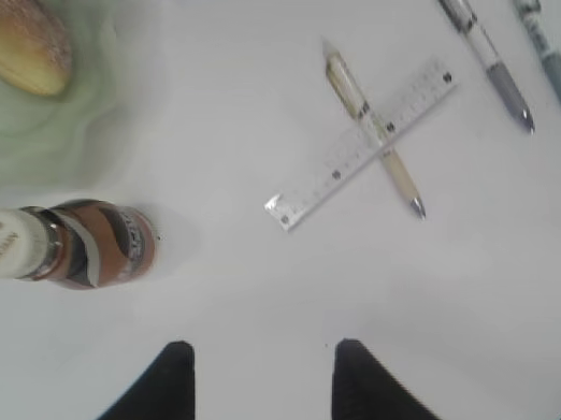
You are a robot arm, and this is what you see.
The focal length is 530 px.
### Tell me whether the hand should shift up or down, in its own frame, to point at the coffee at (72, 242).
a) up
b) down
b

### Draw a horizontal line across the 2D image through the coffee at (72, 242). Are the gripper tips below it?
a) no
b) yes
b

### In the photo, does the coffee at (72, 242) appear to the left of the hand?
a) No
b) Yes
b

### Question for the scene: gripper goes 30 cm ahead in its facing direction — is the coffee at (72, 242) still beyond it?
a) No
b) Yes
a

